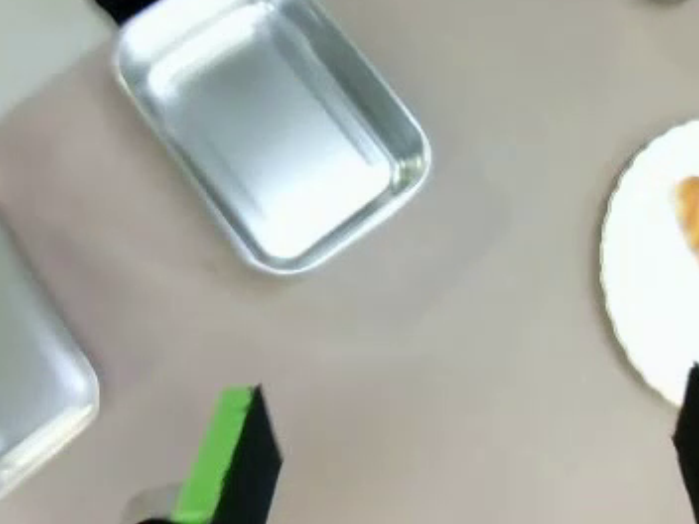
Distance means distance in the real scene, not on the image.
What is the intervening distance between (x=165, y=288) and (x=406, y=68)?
218 millimetres

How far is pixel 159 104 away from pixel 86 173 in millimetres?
67

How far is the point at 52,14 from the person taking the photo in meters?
1.373

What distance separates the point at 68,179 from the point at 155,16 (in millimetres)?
121

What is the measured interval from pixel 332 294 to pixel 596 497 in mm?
229

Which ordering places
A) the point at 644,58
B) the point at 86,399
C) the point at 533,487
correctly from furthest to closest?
the point at 644,58
the point at 533,487
the point at 86,399

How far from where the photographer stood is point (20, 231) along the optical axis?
1.455ft

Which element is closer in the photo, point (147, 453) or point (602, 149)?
point (147, 453)

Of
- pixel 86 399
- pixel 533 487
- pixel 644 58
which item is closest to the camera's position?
pixel 86 399

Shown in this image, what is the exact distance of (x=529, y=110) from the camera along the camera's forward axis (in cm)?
48.6

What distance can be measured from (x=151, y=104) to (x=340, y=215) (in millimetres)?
143

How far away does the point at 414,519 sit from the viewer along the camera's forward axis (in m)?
0.450

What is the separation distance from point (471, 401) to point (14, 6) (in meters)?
1.363

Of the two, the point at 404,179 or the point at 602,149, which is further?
the point at 602,149

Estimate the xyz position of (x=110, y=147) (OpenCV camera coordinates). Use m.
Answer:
(-0.159, -0.073, 0.455)

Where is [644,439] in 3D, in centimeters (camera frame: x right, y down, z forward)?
(20.4, 12.9, 46.9)

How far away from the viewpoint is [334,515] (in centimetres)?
44.5

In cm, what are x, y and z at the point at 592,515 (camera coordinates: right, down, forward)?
(16.4, 17.8, 46.0)

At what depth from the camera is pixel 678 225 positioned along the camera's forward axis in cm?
47.8

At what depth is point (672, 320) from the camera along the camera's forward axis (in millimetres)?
470

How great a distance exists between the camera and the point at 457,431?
458 mm

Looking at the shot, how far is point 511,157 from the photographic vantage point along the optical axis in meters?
0.481

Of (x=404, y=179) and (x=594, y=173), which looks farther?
(x=594, y=173)
